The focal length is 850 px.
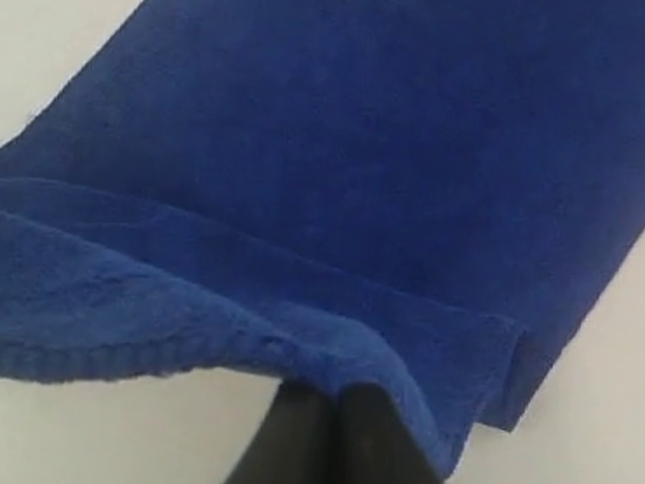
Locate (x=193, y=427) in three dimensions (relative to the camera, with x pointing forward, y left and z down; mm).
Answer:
(407, 61, 87)

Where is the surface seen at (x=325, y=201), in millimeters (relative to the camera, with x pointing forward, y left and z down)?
(429, -2, -21)

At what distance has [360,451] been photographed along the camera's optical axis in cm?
9.5

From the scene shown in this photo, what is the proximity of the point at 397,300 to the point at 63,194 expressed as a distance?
0.595 ft

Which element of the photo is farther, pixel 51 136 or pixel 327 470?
pixel 51 136

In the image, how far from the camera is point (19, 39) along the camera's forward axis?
1.596 feet

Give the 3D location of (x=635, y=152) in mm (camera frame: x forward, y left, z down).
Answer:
(417, -153, -44)

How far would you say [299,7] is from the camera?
1.525 ft

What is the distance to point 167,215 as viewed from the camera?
1.425ft

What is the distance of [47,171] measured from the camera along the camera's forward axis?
17.94 inches

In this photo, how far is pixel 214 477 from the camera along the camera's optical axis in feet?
1.309

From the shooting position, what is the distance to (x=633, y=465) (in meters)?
0.376

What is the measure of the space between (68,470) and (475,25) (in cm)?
30.0

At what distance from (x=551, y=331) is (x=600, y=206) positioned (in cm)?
6.6

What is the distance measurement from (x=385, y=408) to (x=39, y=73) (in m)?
0.422

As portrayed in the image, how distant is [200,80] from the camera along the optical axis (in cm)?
46.0

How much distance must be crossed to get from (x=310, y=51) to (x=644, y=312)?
213mm

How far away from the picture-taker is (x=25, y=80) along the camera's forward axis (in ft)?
1.567

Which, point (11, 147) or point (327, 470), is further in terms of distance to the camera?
point (11, 147)

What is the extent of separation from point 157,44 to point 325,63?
9.6 centimetres

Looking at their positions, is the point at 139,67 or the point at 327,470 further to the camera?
the point at 139,67
